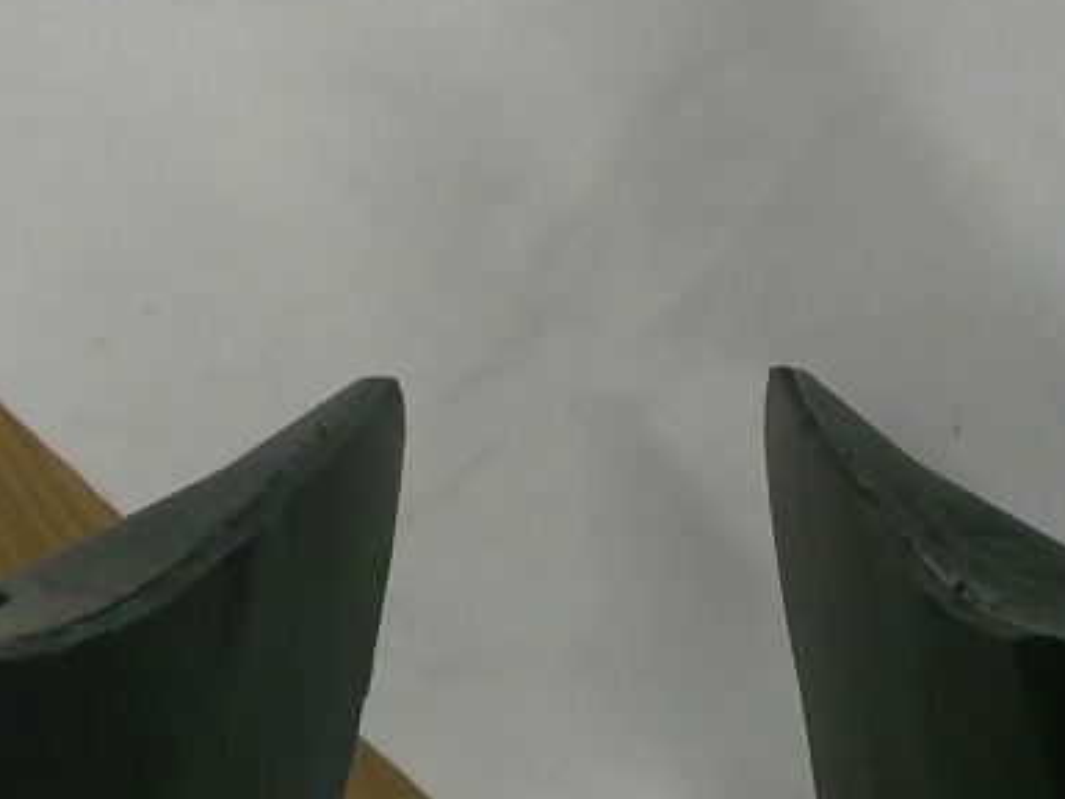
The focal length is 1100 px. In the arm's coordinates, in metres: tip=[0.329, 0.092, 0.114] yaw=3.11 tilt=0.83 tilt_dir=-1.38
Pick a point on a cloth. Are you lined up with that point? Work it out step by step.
Cloth: at (568, 6)
Where the gripper would land if lowered vertically: (690, 317)
Offset right in the image ≈ -0.025 m
Offset up in the image ≈ 0.066 m
Image right, in the arm's axes = (cos(yaw), sin(yaw)) = (cos(3.11), sin(3.11)) = (-1.000, 0.032)
Image up, in the arm's axes = (-sin(yaw), cos(yaw)) = (-0.032, -1.000)
Move = offset right * image right + offset up * image up = -0.025 * (-1.000, 0.032) + 0.066 * (-0.032, -1.000) = (0.023, -0.067) m
Target = tip + move = (0.329, 0.092) + (0.023, -0.067) = (0.352, 0.025) m
Length of the move = sqrt(0.023^2 + (-0.067)^2) = 0.071 m
Lined up (within 0.02 m)? 0.071 >= 0.02, so no
